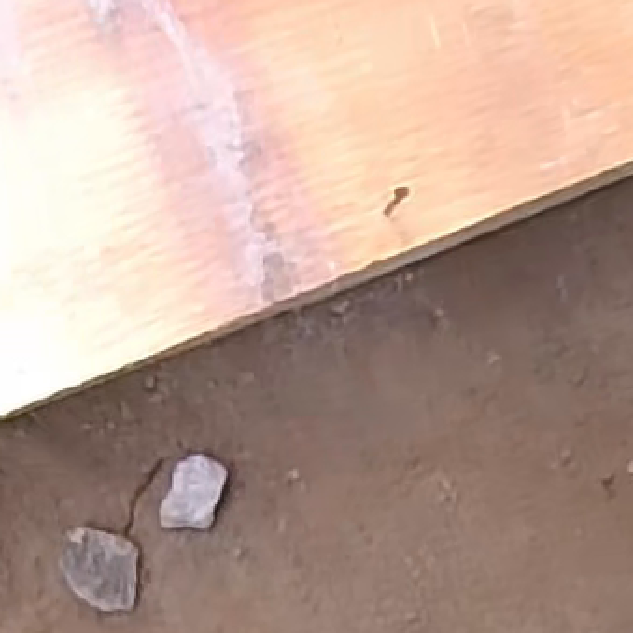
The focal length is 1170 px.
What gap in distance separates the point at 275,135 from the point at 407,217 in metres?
0.056

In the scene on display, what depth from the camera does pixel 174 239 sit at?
1.337ft

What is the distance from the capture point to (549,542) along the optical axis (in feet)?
1.614

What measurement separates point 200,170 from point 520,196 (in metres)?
0.116

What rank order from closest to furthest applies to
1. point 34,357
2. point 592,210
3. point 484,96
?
1. point 34,357
2. point 484,96
3. point 592,210

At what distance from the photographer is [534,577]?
48.9 cm

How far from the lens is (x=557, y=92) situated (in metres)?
0.438

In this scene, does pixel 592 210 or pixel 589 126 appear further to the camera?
pixel 592 210

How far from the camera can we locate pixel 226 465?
0.466 meters

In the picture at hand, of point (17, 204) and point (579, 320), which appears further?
point (579, 320)

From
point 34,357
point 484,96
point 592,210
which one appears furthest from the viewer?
point 592,210

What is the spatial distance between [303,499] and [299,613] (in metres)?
0.046

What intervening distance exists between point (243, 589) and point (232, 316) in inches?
4.91

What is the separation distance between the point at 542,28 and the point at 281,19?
9.7 centimetres

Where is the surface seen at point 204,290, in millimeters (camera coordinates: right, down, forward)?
(-39, -9, 407)

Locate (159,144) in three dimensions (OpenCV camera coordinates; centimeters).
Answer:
(-5.5, -6.1, 41.1)

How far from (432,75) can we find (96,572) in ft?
0.733

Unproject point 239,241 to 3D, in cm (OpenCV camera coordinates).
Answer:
(-2.7, -2.6, 41.1)

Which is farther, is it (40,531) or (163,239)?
(40,531)

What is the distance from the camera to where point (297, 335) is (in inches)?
18.85

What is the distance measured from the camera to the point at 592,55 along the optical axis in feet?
1.441

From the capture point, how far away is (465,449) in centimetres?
49.1

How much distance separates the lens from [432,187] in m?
0.427
